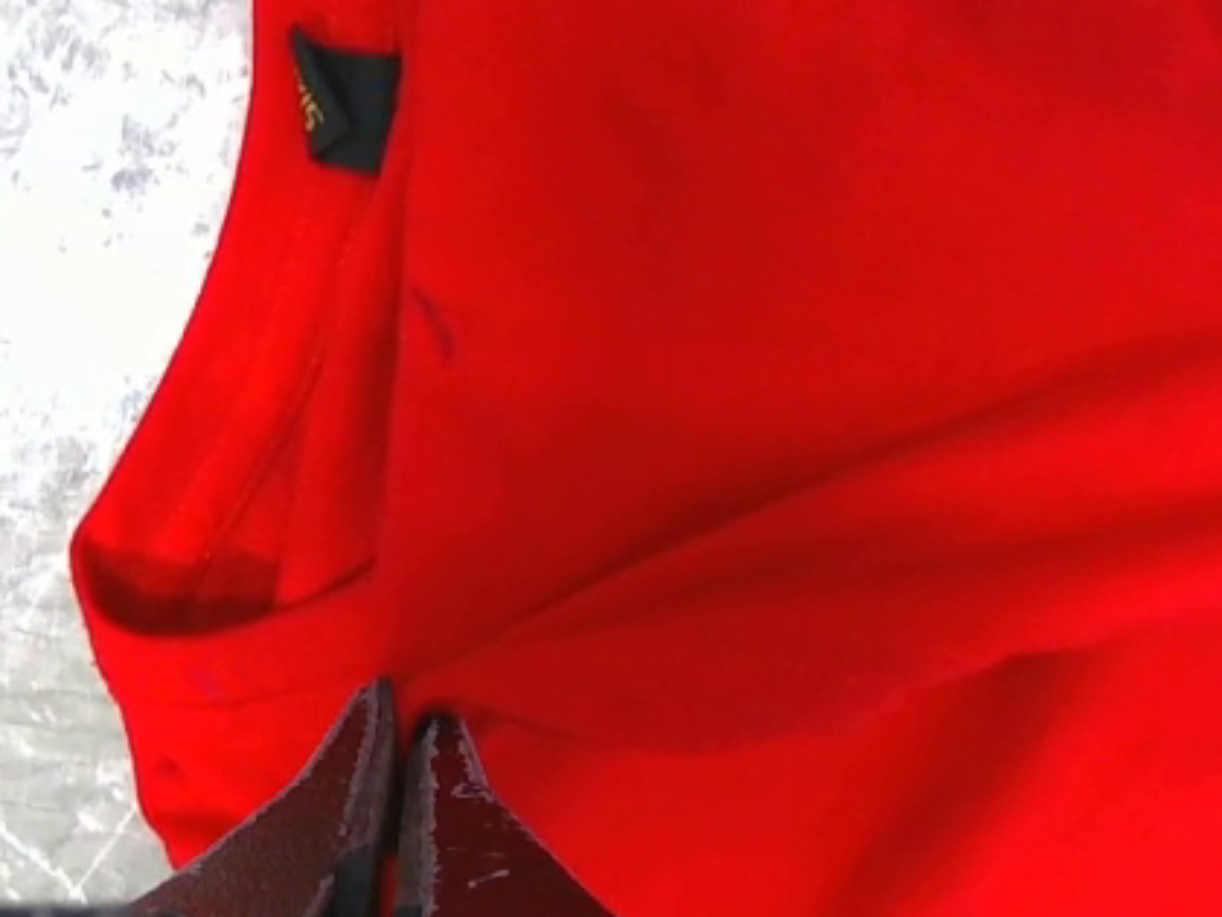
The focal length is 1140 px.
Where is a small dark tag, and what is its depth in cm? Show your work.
Pixel: (341, 88)
Edge pixels: (320, 162), (348, 52)
Size in pixels = √((348 − 320)² + (162 − 52)²) = 114 px
Physical size ≈ 1.6 cm
Depth = focal length × physical size / size in pixels = 1140 × 1.6 / 114 = 16.0 cm
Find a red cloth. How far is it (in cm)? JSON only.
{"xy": [827, 388], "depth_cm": 18.0}
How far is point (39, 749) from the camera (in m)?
0.22
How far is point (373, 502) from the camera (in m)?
0.19
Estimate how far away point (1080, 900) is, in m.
0.24
